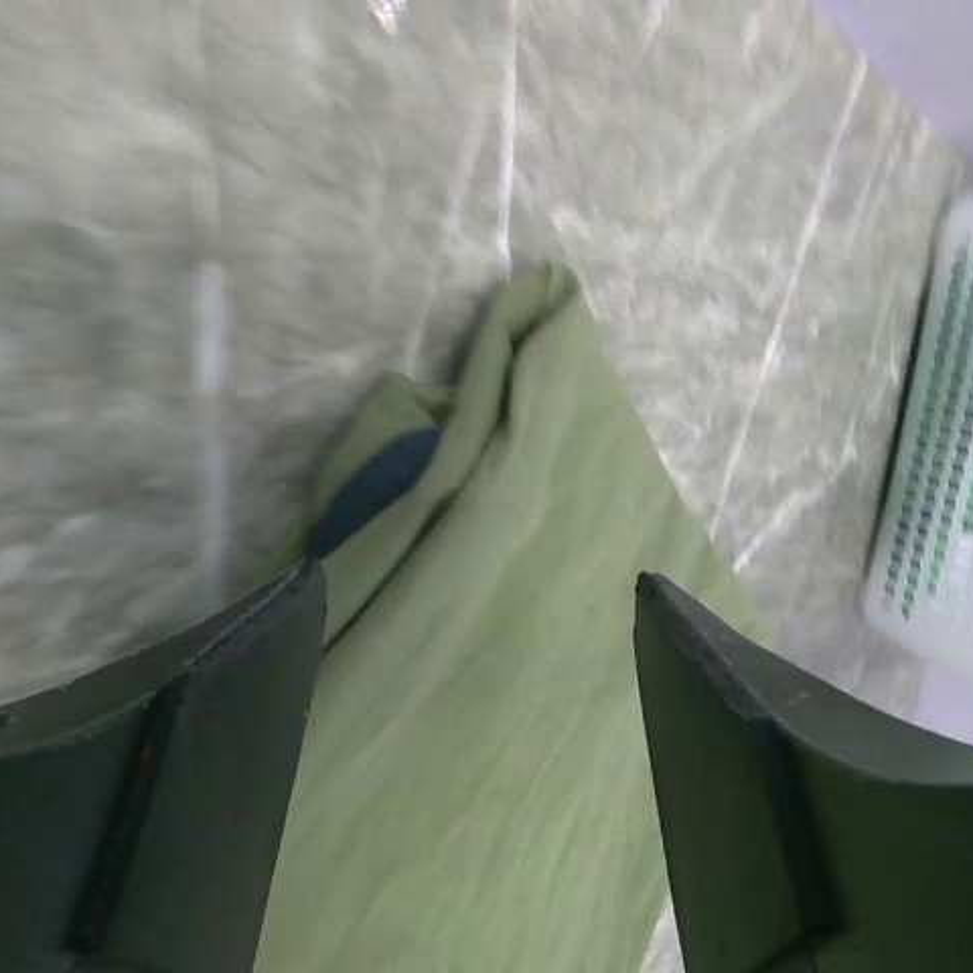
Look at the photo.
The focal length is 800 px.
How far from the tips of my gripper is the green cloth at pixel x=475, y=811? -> Approximately 0.148 m
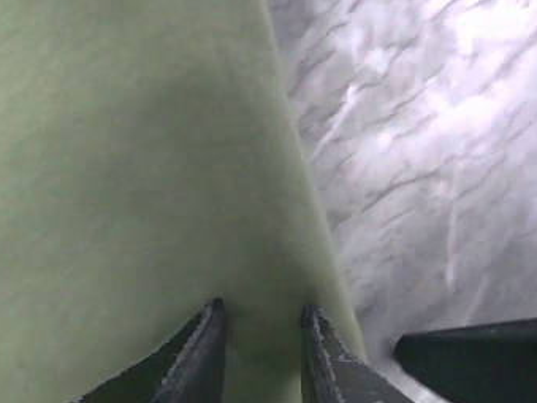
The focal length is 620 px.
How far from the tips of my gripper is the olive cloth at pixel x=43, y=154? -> Approximately 0.062 m
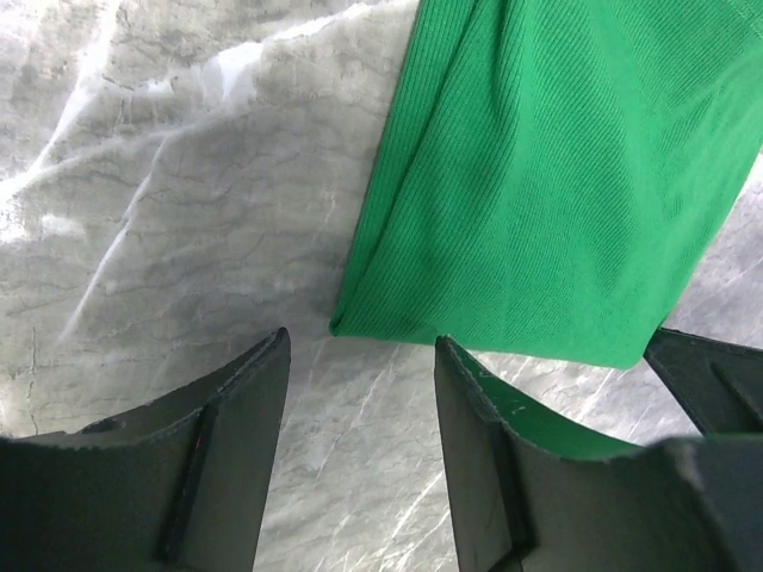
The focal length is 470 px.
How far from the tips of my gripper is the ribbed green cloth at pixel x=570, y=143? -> Approximately 0.102 m
